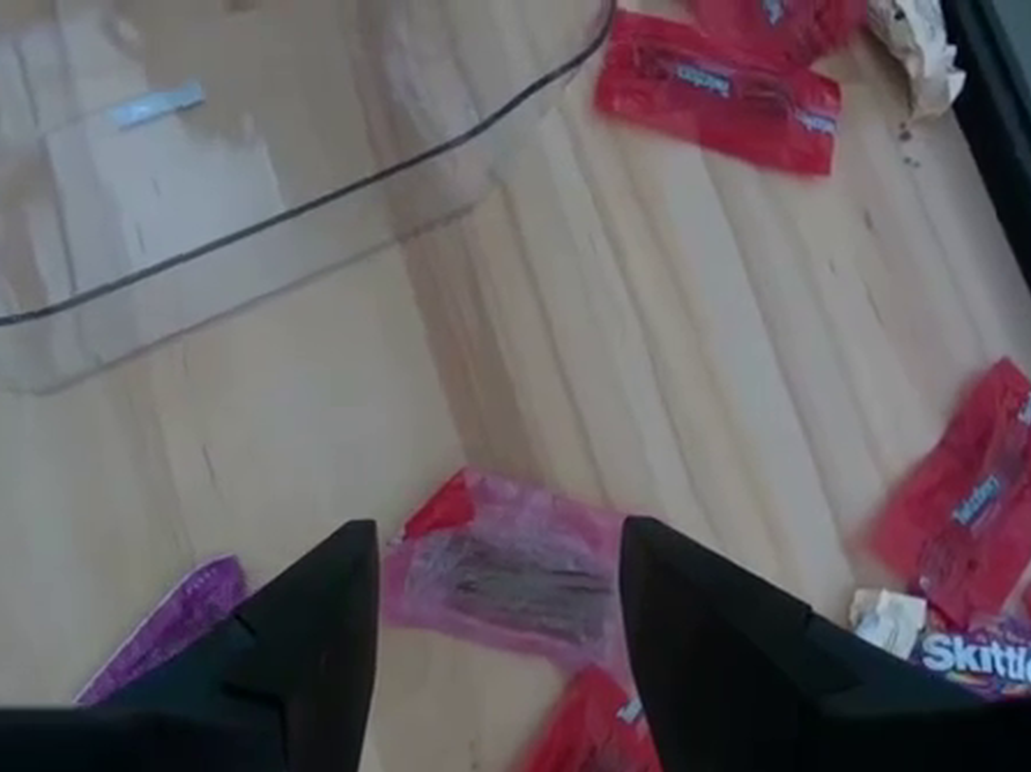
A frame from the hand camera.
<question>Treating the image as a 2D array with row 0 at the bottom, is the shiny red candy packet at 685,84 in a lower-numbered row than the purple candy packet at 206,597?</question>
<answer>no</answer>
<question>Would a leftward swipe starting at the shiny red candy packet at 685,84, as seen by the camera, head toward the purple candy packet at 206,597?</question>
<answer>yes</answer>
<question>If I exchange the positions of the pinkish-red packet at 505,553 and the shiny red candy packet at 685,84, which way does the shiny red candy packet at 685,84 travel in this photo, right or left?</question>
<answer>left</answer>
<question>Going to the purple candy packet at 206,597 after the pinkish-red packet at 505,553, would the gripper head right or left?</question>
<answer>left</answer>
